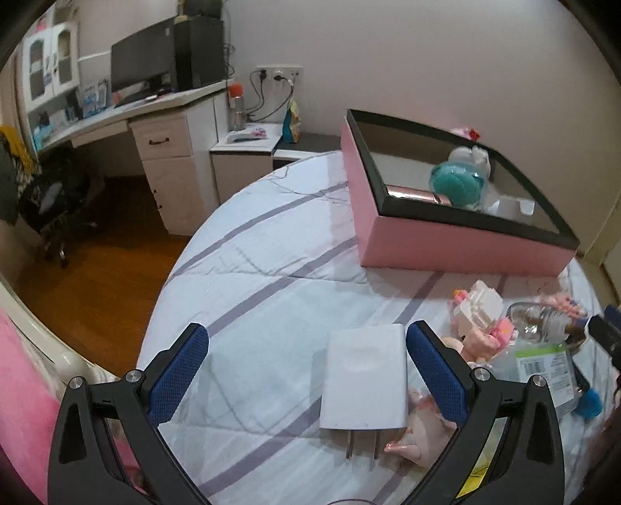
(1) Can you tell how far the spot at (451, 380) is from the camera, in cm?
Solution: 6.3 cm
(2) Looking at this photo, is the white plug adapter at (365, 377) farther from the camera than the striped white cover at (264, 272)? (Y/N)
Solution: N
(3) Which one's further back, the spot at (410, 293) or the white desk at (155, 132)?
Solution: the white desk at (155, 132)
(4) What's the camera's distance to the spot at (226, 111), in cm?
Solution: 100.6 cm
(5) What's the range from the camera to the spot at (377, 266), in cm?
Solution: 16.6 cm
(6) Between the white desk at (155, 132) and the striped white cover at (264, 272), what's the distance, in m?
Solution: 0.961 m
